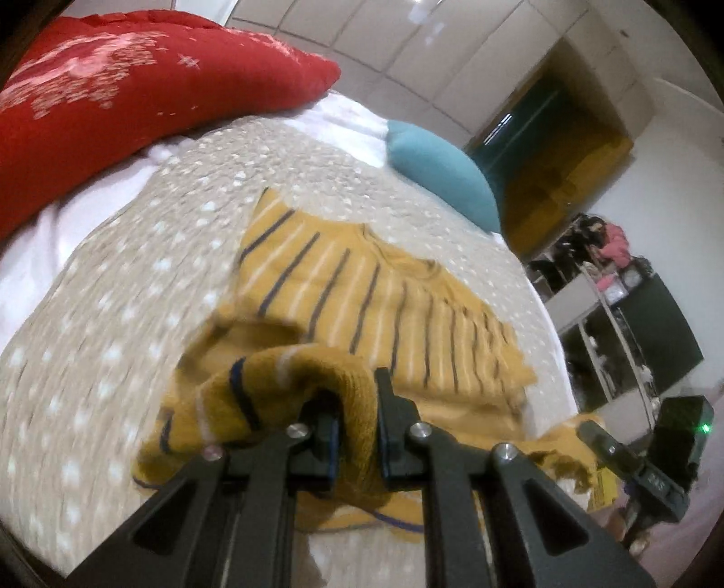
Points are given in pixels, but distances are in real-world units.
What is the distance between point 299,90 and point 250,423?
2.381 ft

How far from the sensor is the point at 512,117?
2223mm

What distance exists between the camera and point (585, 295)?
1408 millimetres

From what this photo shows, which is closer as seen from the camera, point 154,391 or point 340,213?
point 154,391

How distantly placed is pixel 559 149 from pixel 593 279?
5.771 feet

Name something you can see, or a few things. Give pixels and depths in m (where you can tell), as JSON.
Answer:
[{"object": "plump teal pillow", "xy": [439, 175], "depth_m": 0.689}, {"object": "beige quilted bedspread", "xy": [113, 317]}, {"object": "mustard striped sweater", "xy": [362, 290], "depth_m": 0.293}, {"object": "puffy red quilt", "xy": [136, 90]}]

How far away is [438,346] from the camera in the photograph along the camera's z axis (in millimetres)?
315

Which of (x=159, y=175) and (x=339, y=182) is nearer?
(x=159, y=175)

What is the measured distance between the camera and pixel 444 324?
0.34 meters

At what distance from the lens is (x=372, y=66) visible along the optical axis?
1.42 metres

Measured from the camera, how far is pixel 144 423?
13.0 centimetres

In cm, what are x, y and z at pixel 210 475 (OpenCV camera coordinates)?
(-4.4, 5.1, 6.3)

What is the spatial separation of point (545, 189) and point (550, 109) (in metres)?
1.08

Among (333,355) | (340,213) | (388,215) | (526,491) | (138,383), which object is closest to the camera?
(526,491)

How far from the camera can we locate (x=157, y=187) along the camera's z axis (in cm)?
23.3

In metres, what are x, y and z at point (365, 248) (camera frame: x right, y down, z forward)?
(0.009, -0.071, 0.356)

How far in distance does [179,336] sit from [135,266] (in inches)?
3.21

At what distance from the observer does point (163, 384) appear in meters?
0.15
